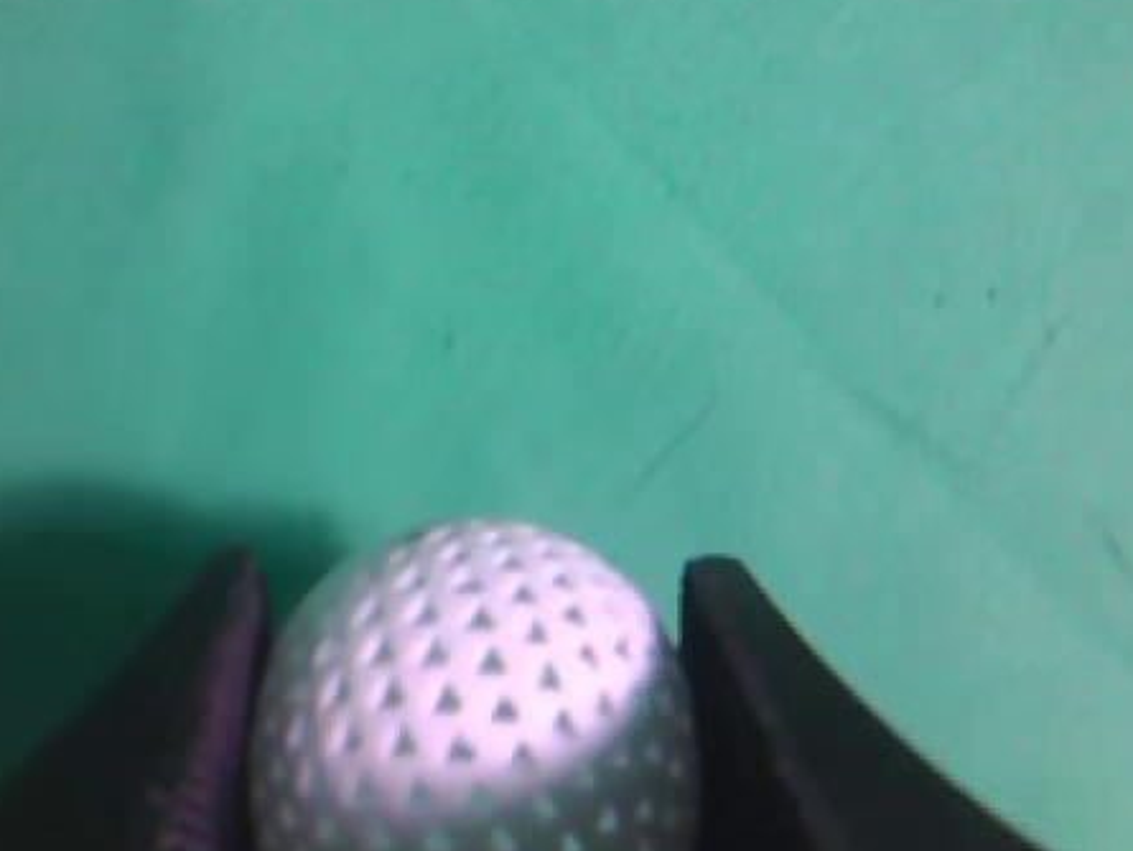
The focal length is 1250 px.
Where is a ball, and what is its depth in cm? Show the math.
Position in the image: (474, 750)
Endpoints: (255, 729), (691, 729)
Apparent size = 691 − 255 = 436 px
Real size ≈ 3.5 cm
Depth = focal length × real size / apparent size = 1250 × 3.5 / 436 = 10.0 cm
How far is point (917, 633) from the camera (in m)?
0.178
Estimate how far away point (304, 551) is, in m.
0.184
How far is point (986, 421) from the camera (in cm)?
18.5
